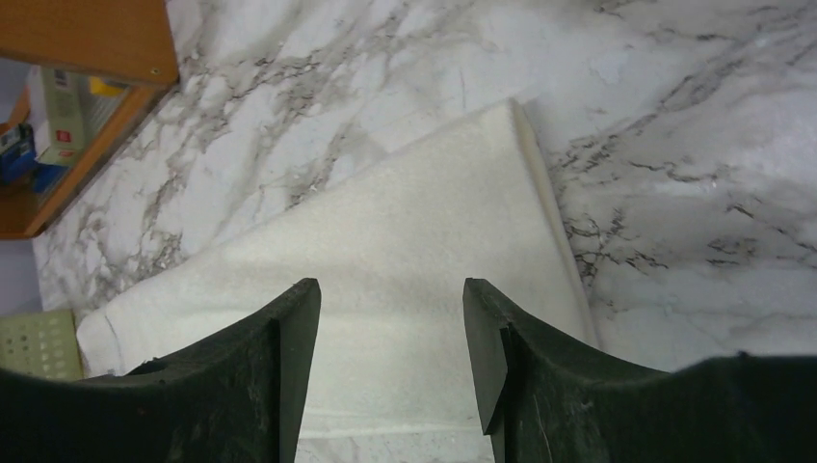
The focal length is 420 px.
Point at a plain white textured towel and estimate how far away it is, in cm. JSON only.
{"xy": [443, 217], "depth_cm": 21.7}
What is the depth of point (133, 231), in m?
0.457
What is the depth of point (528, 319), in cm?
10.1
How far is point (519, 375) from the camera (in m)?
0.082
